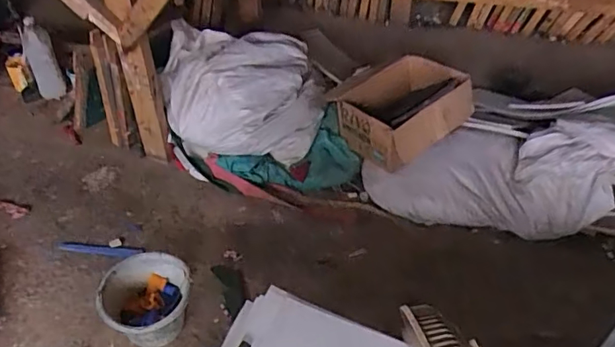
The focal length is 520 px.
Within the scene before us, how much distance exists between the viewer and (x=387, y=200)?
1.76m

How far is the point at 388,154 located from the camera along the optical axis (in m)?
1.71

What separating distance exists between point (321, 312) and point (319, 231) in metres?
0.74

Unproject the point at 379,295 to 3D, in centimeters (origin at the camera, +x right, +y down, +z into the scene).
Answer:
(19.3, 33.2, 142.9)

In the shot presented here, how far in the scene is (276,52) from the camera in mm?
1856

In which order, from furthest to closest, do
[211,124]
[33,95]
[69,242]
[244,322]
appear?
1. [33,95]
2. [211,124]
3. [69,242]
4. [244,322]

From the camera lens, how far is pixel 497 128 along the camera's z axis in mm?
1862

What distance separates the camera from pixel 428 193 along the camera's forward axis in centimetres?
172.0

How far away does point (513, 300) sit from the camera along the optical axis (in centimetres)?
154.4

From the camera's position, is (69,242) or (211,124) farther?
(211,124)

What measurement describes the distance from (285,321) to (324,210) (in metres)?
0.81

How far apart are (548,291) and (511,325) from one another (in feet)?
0.46

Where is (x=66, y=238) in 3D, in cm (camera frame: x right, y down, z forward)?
(-80.1, 21.5, 165.5)

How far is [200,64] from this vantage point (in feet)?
5.64

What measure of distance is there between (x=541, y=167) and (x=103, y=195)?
1413mm

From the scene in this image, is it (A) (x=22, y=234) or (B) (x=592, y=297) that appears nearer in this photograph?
(B) (x=592, y=297)

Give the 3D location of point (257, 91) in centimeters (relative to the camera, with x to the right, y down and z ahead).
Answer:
(-16.8, -26.9, 173.7)

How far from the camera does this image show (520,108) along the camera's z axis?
1966 mm

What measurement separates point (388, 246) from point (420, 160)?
0.980ft

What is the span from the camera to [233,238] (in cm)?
166.9

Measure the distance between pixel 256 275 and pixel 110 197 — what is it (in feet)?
2.04

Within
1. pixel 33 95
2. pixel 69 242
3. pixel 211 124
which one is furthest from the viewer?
pixel 33 95

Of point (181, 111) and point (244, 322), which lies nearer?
point (244, 322)
